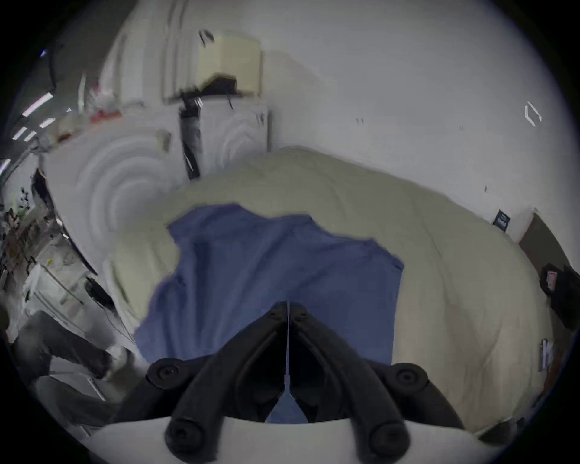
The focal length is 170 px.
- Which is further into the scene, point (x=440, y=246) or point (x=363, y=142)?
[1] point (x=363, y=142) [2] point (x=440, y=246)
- 1
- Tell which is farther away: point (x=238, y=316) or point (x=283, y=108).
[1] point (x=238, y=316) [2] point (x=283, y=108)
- 2
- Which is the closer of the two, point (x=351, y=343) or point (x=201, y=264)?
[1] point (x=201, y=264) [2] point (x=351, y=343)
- 2
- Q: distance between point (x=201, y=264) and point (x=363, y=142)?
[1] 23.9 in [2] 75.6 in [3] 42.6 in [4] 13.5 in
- 3
